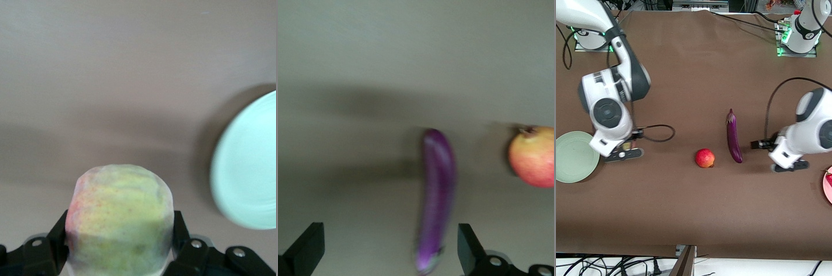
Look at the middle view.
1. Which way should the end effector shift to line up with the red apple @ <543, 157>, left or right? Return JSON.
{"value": "right"}
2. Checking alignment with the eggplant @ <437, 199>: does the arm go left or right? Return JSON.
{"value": "right"}
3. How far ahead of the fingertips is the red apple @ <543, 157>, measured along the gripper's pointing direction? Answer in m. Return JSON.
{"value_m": 0.114}
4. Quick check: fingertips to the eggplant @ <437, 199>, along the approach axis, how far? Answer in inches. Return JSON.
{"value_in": 5.0}
